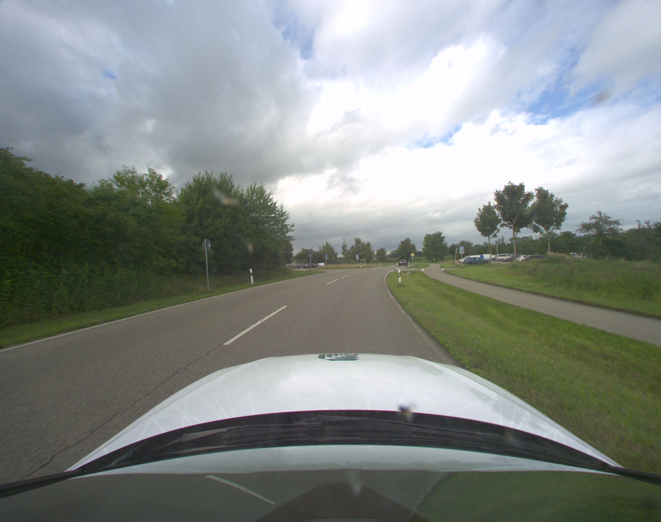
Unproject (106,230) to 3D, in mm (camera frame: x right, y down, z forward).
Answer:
(-9622, -1194, 10395)

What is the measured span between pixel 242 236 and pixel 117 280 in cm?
1032

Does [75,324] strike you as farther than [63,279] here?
No

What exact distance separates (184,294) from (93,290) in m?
4.00

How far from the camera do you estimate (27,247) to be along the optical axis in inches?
353

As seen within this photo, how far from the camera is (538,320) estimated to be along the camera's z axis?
610cm

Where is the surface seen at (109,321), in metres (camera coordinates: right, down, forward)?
(-5.81, 1.58, 6.36)

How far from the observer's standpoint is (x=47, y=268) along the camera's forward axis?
8.67 metres

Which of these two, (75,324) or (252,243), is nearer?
(75,324)

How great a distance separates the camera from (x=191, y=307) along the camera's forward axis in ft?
27.0

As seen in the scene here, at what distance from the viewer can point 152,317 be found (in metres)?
6.73

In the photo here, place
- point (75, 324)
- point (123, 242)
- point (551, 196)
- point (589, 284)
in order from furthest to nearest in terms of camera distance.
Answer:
point (551, 196)
point (123, 242)
point (589, 284)
point (75, 324)

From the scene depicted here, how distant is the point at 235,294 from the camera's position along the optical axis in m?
11.5

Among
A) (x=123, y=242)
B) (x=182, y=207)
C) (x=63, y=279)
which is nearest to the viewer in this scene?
(x=63, y=279)

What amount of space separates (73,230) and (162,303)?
16.0 feet

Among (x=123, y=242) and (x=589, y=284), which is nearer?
(x=589, y=284)

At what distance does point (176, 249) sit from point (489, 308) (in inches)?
609

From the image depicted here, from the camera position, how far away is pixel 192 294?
40.1ft

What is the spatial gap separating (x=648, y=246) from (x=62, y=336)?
1863 inches

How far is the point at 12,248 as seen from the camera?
8.33 m

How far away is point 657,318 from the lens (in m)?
6.41

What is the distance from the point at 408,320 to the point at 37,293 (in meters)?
10.5

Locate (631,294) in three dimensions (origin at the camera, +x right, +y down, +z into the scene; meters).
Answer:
(10.30, 1.20, 8.59)
